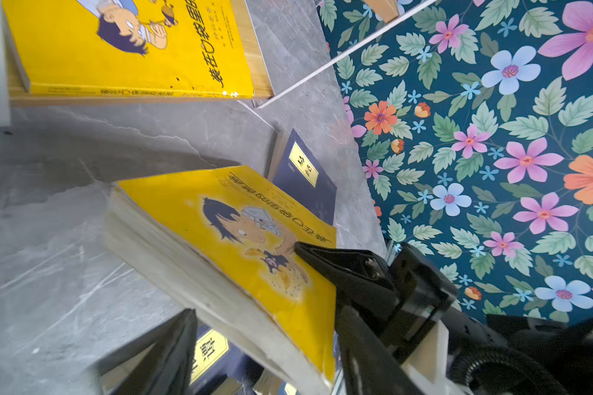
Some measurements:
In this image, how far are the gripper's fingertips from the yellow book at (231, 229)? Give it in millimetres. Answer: 68 mm.
